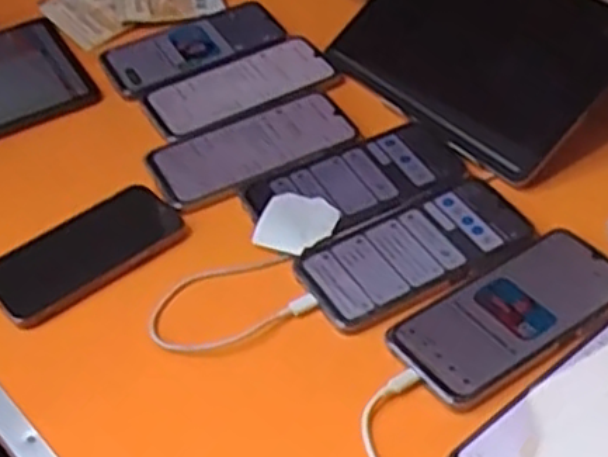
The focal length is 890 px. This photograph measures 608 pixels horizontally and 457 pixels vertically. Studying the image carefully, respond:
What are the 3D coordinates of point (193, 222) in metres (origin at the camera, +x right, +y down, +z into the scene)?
(-0.085, -0.004, 0.690)

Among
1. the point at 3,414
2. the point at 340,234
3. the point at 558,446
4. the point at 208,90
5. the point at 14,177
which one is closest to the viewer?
the point at 558,446

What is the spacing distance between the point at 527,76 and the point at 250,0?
311mm

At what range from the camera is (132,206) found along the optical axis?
0.697 meters

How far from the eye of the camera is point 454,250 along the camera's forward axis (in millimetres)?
644

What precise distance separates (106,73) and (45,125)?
0.254 feet

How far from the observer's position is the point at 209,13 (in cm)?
88.5

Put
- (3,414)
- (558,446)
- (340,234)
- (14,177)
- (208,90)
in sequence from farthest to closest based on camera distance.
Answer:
(208,90), (14,177), (340,234), (3,414), (558,446)

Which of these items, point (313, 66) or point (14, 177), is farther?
point (313, 66)

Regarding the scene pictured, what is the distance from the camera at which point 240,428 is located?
65.6 centimetres

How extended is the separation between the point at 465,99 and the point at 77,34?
1.238 feet

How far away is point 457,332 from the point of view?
589 millimetres

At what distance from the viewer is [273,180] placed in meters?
0.708

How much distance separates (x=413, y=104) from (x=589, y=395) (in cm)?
47.7

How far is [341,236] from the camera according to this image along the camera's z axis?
2.160ft

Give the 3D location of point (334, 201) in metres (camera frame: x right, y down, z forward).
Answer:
(0.024, -0.020, 0.684)

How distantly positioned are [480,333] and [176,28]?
45.2 centimetres

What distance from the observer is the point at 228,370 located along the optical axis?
2.065 ft

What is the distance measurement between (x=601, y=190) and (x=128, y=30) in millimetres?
471

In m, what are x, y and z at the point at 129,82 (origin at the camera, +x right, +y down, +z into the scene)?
(-0.156, -0.130, 0.812)

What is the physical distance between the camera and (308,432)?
2.168 ft

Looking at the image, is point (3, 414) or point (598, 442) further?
point (3, 414)
